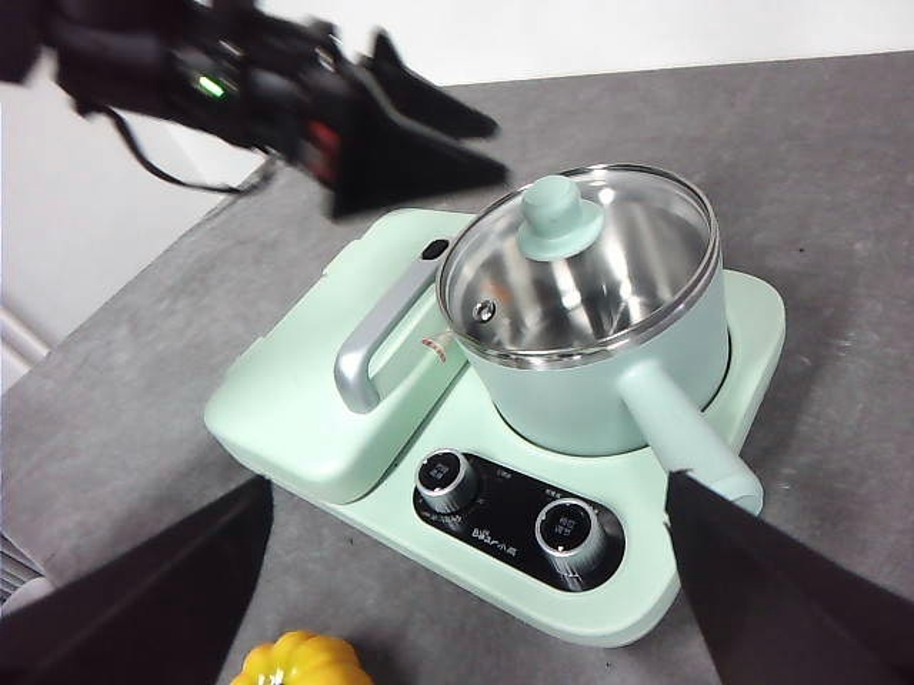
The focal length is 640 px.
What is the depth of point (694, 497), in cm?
10.8
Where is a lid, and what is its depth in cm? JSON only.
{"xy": [591, 257], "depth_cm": 34.3}
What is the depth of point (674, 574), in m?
0.312
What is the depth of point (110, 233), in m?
1.396
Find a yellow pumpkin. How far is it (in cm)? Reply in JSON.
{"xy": [303, 657], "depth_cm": 35.3}
